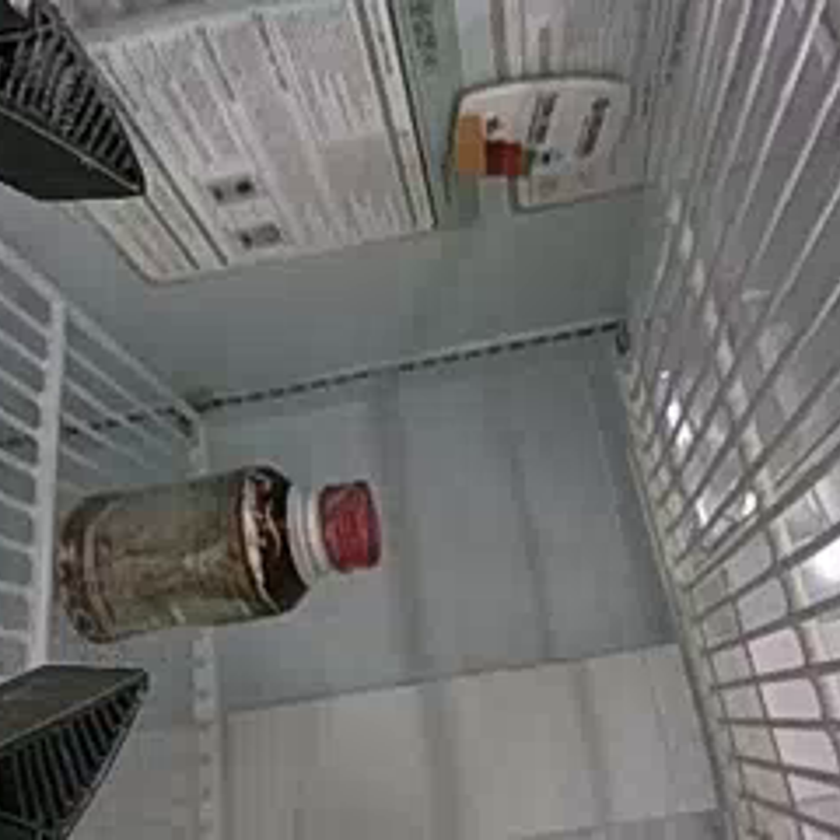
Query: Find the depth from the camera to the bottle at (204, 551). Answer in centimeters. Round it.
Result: 30
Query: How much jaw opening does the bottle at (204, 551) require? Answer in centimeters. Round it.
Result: 6
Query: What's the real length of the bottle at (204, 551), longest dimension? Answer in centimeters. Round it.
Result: 13
